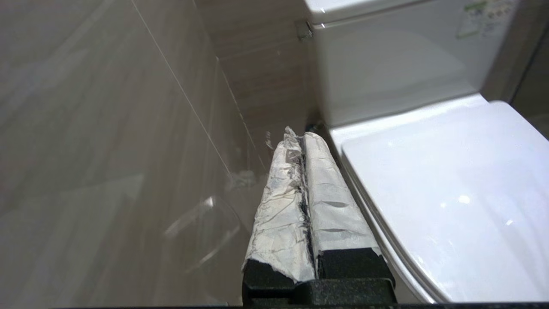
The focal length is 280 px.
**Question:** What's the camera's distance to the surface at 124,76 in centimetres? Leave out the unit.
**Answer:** 34.4

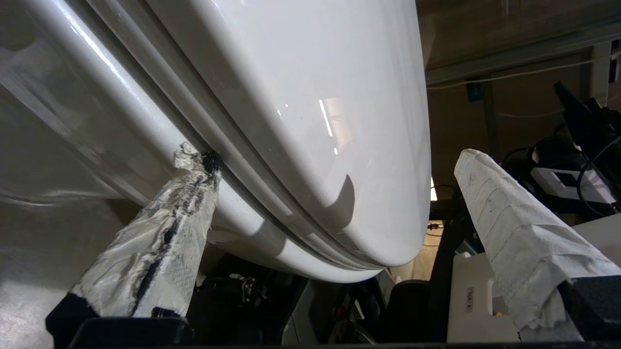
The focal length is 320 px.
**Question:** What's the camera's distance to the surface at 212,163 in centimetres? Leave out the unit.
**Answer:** 12.2

